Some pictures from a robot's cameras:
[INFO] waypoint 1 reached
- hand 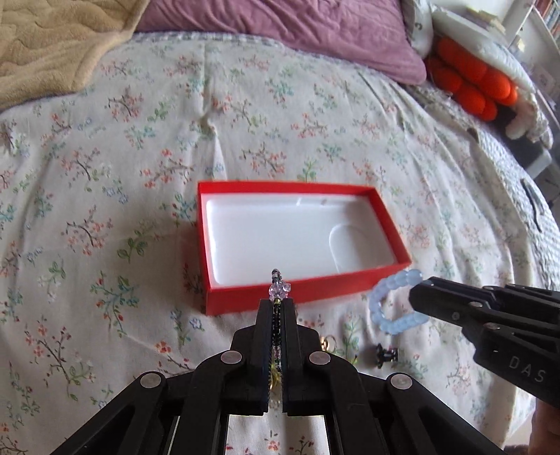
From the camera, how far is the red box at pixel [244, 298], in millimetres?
Approx. 177mm

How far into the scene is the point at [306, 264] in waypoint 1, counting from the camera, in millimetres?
Approx. 211mm

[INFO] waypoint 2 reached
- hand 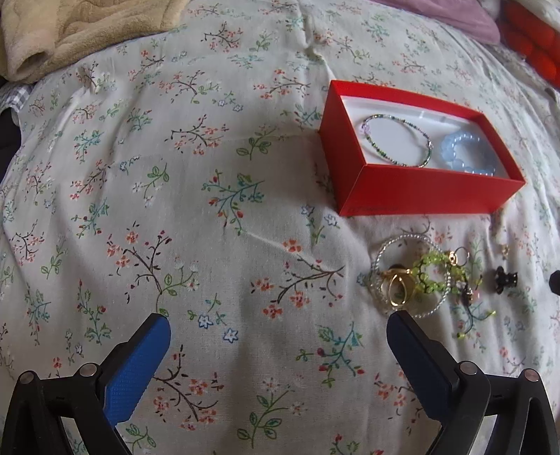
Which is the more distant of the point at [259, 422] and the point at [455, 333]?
The point at [455, 333]

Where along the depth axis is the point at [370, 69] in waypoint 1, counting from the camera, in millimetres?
Approx. 549mm

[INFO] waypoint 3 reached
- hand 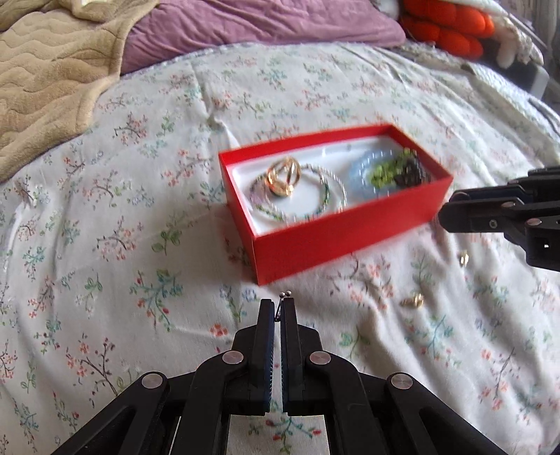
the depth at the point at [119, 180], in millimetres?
Approx. 252mm

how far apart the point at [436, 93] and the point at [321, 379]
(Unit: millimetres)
Approx. 541mm

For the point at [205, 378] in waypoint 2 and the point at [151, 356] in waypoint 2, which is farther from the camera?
The point at [205, 378] in waypoint 2

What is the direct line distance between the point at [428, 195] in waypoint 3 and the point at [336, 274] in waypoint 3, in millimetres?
Approx. 102mm

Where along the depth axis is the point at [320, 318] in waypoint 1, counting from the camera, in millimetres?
Approx. 225mm

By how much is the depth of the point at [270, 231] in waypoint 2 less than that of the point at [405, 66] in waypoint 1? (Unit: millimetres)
391mm

